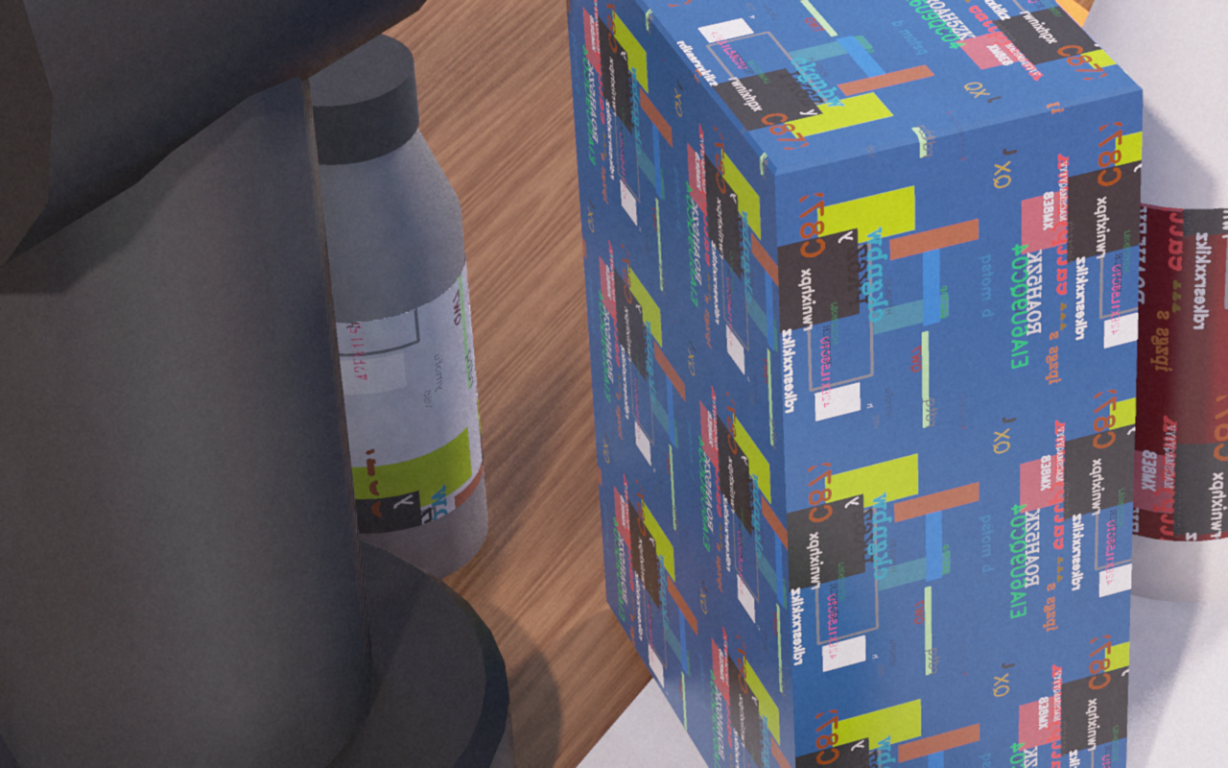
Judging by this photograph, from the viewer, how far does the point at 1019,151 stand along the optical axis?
645mm

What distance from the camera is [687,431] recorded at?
713 millimetres

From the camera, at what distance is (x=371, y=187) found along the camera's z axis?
76.3cm

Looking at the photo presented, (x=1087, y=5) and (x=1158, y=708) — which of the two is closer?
(x=1158, y=708)

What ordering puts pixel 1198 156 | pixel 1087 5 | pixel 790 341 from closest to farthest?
pixel 790 341 < pixel 1198 156 < pixel 1087 5

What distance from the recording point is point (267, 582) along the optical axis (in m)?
0.678

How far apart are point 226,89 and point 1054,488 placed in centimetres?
16.6

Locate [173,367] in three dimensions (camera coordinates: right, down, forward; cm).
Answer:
(-7.2, -0.3, 64.7)

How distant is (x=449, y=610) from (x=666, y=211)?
97 mm

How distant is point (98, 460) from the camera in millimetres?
655

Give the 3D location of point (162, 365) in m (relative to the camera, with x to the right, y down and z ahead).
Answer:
(-0.074, -0.003, 0.646)

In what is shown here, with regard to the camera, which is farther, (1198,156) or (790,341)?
(1198,156)

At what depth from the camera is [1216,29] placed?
2.383 feet

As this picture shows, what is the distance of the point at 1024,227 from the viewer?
653mm

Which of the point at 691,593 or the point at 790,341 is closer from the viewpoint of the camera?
the point at 790,341

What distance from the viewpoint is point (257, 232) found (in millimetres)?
644

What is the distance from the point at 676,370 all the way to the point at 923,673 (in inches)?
2.76

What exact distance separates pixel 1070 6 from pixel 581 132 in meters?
0.170

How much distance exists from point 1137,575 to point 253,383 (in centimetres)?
21.5

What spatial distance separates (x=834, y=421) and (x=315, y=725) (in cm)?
11.2

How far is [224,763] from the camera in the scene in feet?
2.273

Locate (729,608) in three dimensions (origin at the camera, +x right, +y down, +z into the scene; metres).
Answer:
(0.021, 0.040, 0.714)

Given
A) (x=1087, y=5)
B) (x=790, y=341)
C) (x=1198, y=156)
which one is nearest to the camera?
(x=790, y=341)
